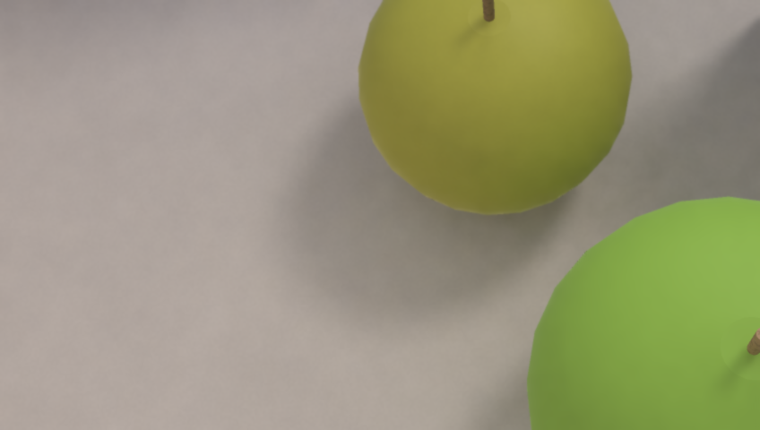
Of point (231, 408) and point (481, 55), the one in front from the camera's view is point (481, 55).
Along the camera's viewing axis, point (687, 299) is 0.229 meters out.
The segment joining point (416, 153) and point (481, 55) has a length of 0.028 meters.
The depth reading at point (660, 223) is 0.247 meters.
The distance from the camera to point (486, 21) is 0.270 meters.
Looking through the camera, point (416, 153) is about 0.280 meters away.
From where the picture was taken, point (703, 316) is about 0.227 meters away.
